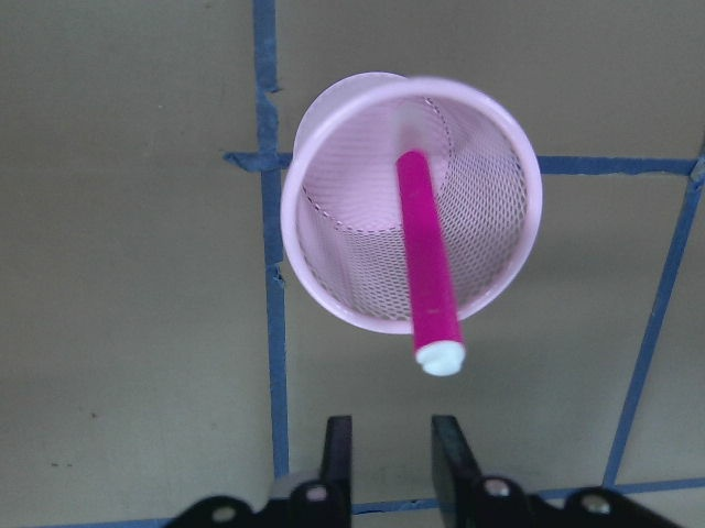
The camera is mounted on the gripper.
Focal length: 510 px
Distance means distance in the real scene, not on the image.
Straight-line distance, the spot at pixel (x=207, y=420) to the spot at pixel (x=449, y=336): 205 mm.
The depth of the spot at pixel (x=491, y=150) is 193 mm.
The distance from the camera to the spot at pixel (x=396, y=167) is 256 mm.
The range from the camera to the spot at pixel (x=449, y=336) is 166 mm.
